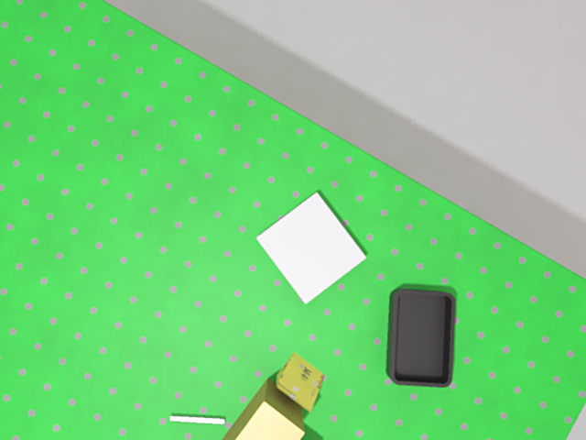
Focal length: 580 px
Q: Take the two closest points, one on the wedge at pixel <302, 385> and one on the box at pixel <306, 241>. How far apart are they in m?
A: 0.061
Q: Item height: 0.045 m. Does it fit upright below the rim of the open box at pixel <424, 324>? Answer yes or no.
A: no
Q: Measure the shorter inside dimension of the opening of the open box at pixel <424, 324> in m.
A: 0.064
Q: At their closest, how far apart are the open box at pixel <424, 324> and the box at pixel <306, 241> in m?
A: 0.053
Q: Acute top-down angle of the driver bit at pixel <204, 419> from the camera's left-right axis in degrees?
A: 3
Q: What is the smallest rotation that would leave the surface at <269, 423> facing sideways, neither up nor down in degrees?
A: 90
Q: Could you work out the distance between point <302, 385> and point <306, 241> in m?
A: 0.167
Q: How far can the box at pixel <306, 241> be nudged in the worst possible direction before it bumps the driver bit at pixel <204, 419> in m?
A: 0.168
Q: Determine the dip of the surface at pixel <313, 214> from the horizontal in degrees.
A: 0
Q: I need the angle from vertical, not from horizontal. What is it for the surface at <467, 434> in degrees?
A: 90
